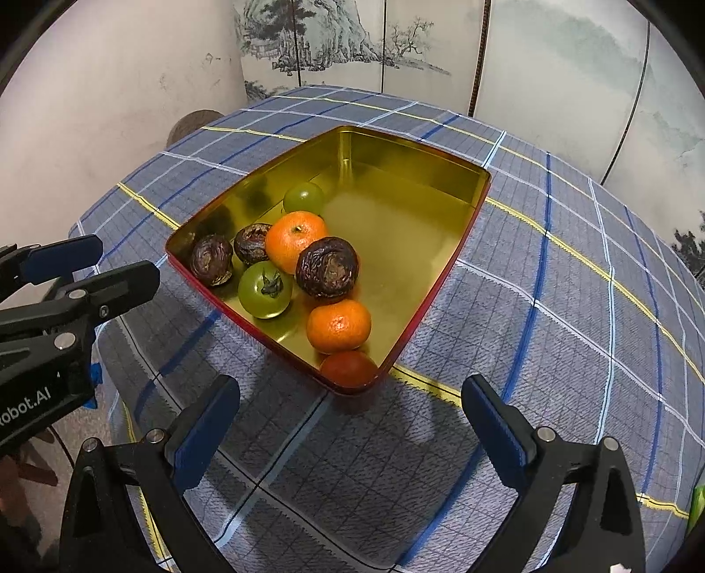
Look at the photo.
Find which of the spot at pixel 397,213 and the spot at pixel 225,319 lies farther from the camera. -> The spot at pixel 397,213, I'd say.
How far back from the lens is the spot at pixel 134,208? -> I'd say 280 millimeters.
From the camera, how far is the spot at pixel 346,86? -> Close to 1004 millimeters.
